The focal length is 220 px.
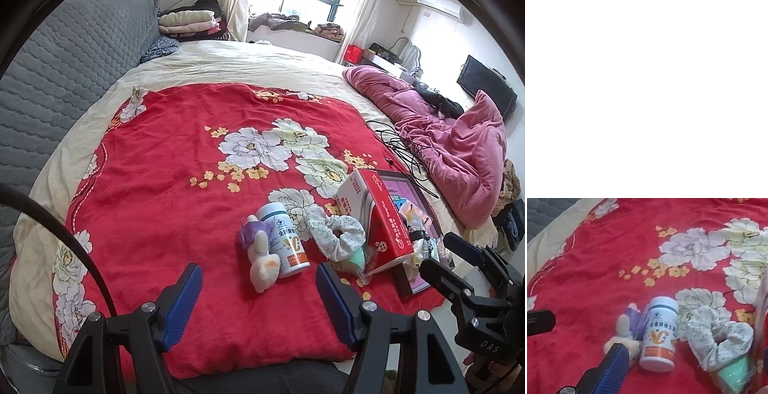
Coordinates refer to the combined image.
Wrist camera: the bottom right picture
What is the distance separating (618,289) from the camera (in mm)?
443

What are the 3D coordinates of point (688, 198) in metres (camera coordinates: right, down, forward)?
(0.117, -0.306, 0.640)

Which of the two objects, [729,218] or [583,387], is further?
[729,218]

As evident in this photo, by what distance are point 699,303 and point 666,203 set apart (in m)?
0.407

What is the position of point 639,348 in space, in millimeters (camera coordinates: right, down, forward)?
(-13, 73, 308)

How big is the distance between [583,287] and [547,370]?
196 mm

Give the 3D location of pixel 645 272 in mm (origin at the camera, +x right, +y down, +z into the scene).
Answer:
(-5, -47, 459)

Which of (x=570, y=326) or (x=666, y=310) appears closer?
(x=666, y=310)

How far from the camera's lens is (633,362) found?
309 mm

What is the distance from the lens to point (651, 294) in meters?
0.411

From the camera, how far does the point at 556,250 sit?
631 mm

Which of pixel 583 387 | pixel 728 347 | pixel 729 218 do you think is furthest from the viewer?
pixel 729 218

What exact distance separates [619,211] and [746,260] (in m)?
0.454

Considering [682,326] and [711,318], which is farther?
[682,326]

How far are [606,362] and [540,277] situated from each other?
0.527m

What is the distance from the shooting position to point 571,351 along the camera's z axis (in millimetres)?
365

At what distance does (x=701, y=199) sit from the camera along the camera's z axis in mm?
620

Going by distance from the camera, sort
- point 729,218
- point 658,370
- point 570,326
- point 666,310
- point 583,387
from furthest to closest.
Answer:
point 729,218 > point 570,326 > point 666,310 > point 658,370 > point 583,387

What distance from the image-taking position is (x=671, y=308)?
0.338m

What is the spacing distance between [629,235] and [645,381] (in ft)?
1.305

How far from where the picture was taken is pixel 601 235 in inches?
24.17

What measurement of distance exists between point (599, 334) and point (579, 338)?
0.040 metres

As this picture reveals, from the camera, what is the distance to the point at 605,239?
0.586 m
